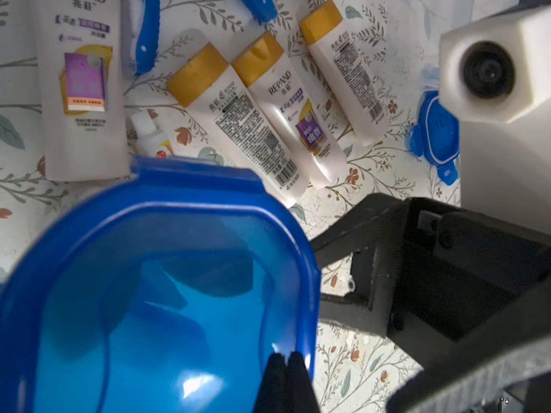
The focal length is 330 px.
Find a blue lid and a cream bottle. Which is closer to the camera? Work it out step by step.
Blue lid: at (433, 147), depth ≈ 38.9 cm
Cream bottle: at (330, 44), depth ≈ 26.9 cm
Compare the depths: 26.9 < 38.9
Closer: cream bottle
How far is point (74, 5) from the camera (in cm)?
16.6
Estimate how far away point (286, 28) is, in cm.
27.0
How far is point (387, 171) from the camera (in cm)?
34.8
